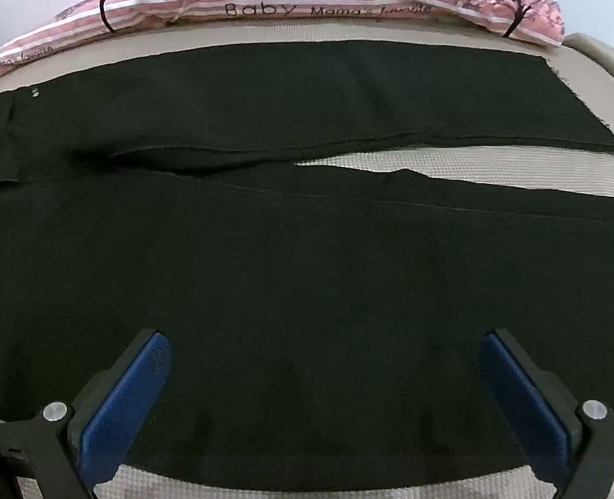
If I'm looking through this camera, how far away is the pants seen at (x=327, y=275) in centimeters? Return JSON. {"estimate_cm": 20.9}
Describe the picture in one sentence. A dark garment or cloth is spread over a light textured surface between two blue-padded gripper fingers, with a pink striped, printed cushion-like item at the top.
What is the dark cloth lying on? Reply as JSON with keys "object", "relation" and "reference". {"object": "dark cloth", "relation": "on", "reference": "light textured surface"}
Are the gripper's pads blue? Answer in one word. Yes
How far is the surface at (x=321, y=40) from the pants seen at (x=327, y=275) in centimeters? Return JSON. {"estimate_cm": 31.2}
